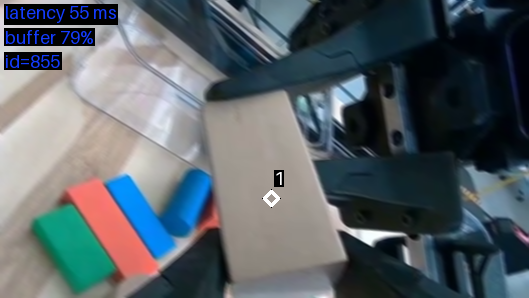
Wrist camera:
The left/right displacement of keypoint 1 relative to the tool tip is 0.3 cm to the left.
